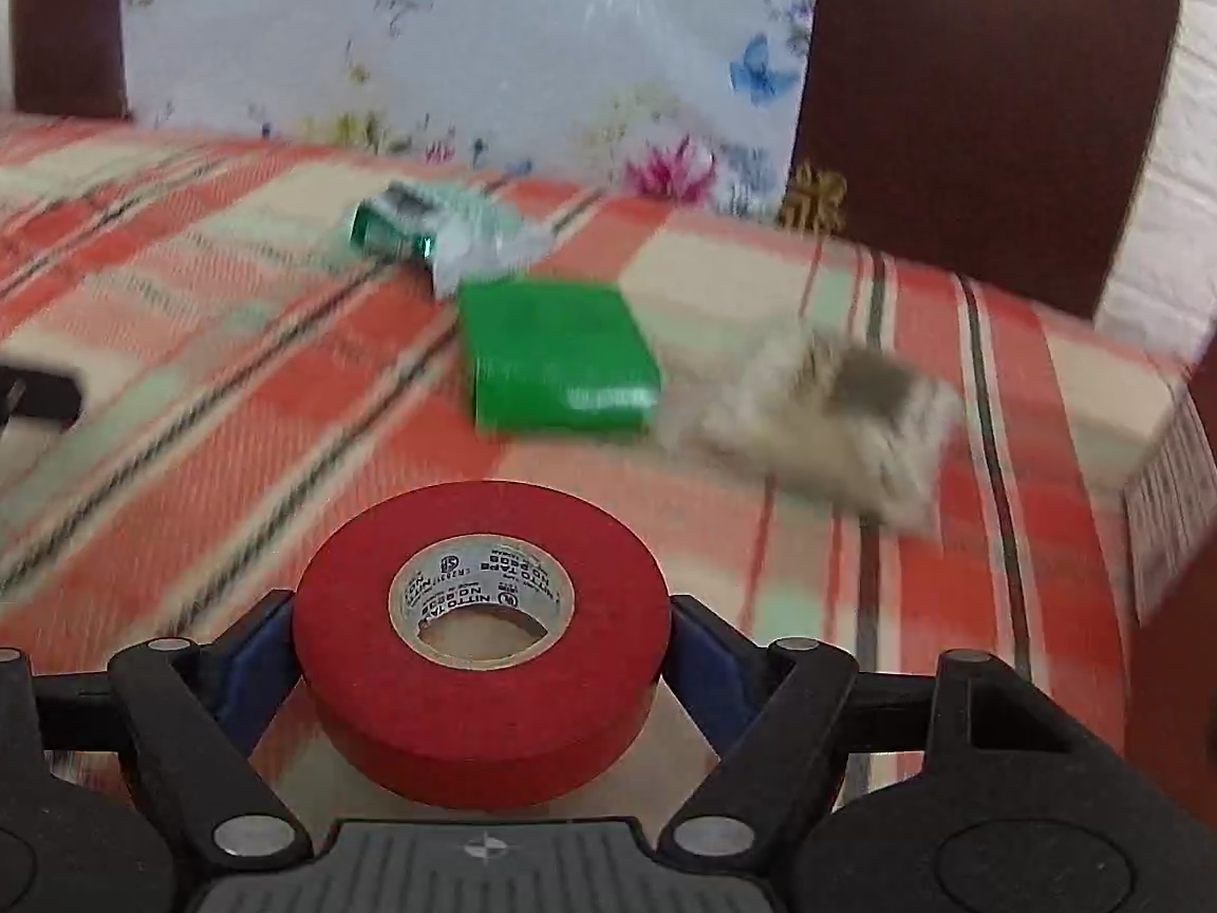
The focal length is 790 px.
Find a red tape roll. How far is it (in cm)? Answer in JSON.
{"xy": [472, 742], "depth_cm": 10.1}
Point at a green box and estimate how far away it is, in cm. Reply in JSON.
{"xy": [557, 356], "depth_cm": 23.1}
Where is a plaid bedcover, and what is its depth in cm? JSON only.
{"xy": [148, 492], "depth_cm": 19.4}
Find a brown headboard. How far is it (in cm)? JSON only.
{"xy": [990, 76], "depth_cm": 31.0}
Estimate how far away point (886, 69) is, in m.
0.332
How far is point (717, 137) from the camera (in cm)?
38.5
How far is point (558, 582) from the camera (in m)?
0.125
